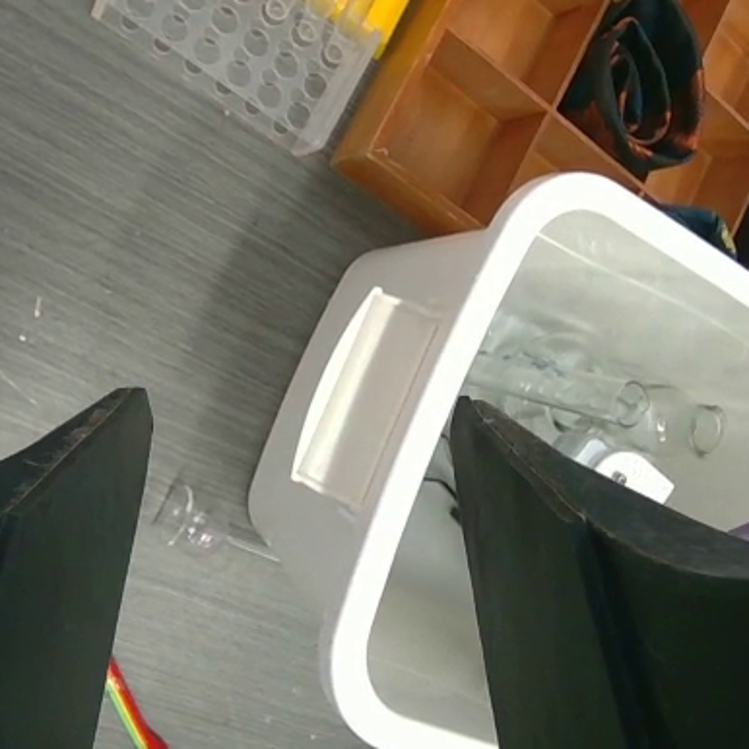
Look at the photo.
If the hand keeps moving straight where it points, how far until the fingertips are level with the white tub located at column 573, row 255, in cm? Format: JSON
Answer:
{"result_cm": 16.4}
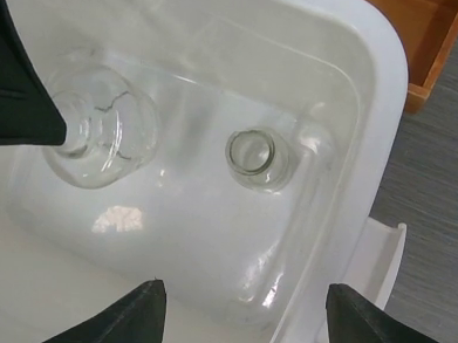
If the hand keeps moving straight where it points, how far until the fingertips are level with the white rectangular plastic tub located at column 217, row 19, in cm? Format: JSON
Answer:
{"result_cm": 17.7}
